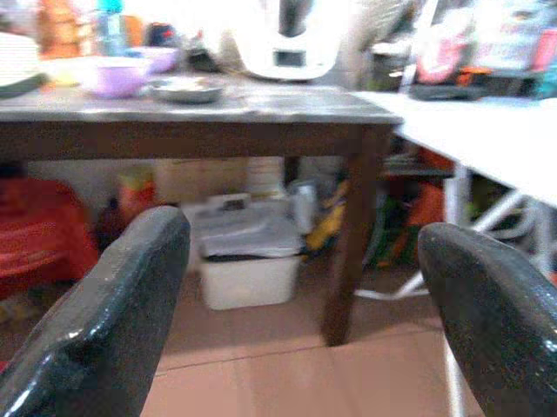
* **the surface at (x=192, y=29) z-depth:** 1.13 m
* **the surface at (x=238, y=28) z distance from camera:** 1.01 m
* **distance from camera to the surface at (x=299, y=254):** 1.14 m
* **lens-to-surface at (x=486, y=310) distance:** 0.07 m
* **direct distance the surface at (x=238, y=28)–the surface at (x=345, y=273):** 0.76 m
